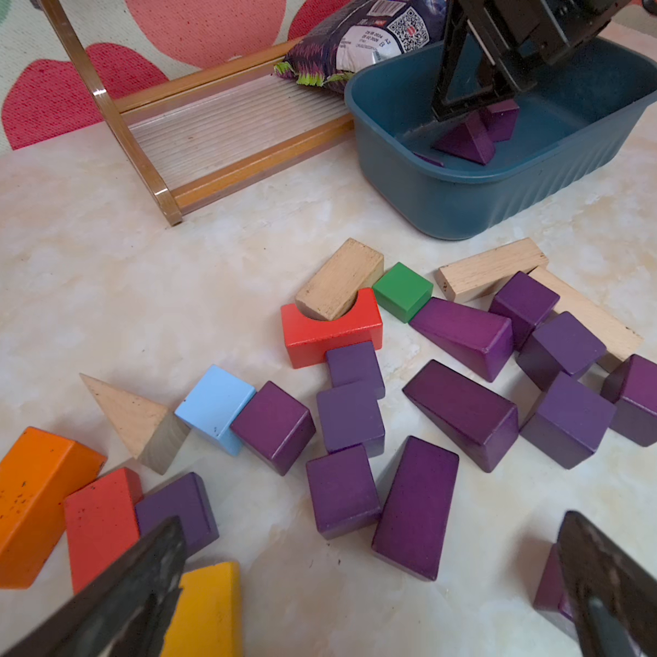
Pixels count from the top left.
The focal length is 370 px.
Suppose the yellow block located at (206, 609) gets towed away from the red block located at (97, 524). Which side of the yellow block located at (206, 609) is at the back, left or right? left
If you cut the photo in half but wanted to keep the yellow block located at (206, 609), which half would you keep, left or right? left
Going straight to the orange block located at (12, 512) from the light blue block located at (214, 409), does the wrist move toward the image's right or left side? left
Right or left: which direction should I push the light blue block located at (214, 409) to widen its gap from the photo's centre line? left
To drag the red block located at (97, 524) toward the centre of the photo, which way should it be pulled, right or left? right
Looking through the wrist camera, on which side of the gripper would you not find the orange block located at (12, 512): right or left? right
